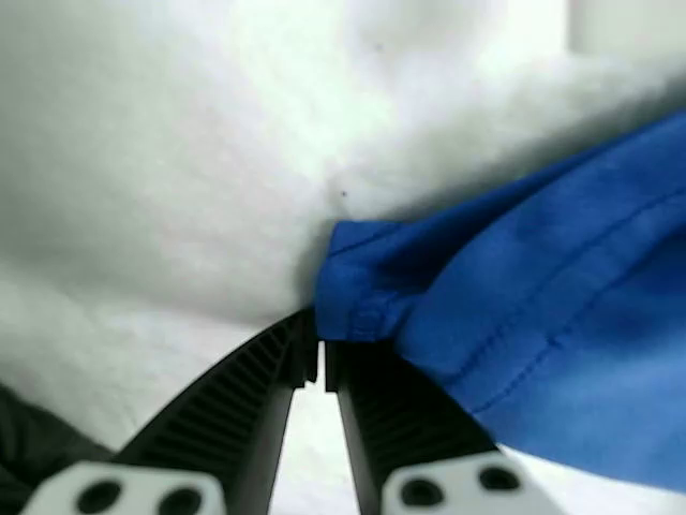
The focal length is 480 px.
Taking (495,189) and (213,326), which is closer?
(495,189)

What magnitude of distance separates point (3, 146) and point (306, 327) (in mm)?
79

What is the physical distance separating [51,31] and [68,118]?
0.02 meters

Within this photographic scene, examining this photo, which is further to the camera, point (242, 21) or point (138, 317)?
point (138, 317)

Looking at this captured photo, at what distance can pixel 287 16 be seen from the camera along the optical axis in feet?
0.28

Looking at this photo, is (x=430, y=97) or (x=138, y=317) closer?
(x=430, y=97)

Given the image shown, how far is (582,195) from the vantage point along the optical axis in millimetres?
96

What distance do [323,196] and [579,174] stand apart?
0.05 m

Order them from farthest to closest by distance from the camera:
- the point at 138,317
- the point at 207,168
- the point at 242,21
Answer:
the point at 138,317
the point at 207,168
the point at 242,21

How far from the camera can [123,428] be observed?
180mm

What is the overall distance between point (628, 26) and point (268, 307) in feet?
0.34

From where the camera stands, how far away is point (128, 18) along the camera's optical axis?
0.278ft

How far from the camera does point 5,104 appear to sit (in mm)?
97

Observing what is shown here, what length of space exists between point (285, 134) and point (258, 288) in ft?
0.16

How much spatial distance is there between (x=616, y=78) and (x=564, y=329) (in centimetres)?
5.2

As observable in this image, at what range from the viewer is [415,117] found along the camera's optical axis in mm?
100

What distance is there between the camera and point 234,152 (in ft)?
0.34

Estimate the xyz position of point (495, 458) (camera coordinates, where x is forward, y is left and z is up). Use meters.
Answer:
(0.080, -0.025, -0.033)

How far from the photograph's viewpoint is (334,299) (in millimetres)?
118

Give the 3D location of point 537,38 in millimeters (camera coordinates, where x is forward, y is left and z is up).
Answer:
(91, -36, 41)

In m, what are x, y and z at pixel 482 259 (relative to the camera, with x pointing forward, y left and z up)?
(0.104, -0.030, 0.000)

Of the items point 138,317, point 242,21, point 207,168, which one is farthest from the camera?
point 138,317

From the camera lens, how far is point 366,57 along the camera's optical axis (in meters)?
0.09
